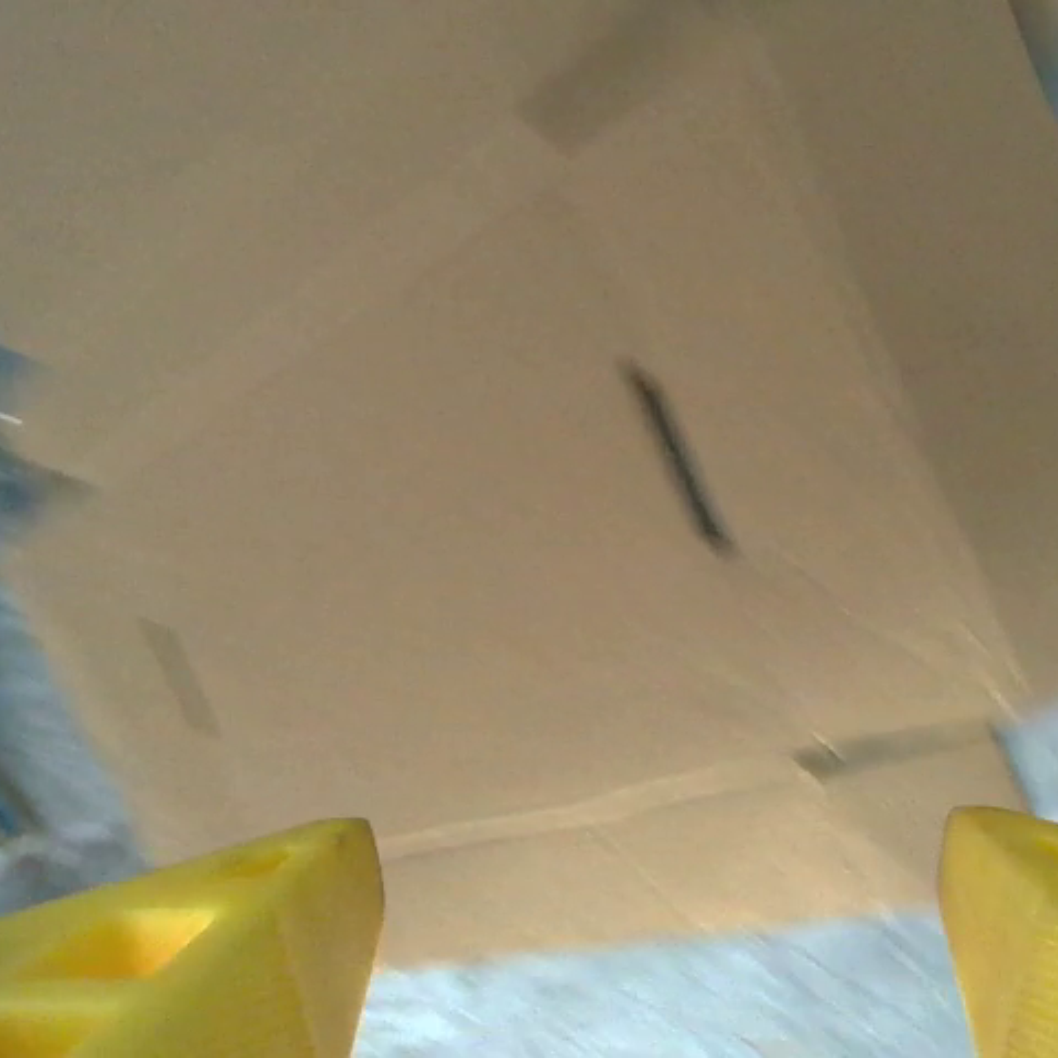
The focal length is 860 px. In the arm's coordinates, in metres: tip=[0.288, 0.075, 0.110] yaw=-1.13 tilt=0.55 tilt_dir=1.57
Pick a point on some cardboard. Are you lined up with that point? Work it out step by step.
Cardboard: pixel (631, 439)
Going straight down, the gripper lands at: (883, 611)
Gap right in the image: about -0.056 m
Gap up in the image: about 0.033 m
Image right, in the arm's axes = (cos(yaw), sin(yaw)) = (cos(-1.13), sin(-1.13)) = (0.427, -0.904)
Image up, in the arm's axes = (-sin(yaw), cos(yaw)) = (0.904, 0.427)
Move = gap right * image right + gap up * image up = -0.056 * (0.427, -0.904) + 0.033 * (0.904, 0.427) = (0.006, 0.065) m
New position = tip + move = (0.288, 0.075) + (0.006, 0.065) = (0.294, 0.140) m
Distance to move = sqrt(0.006^2 + 0.065^2) = 0.065 m
Lined up (within 0.02 m)? 0.065 >= 0.02, so no
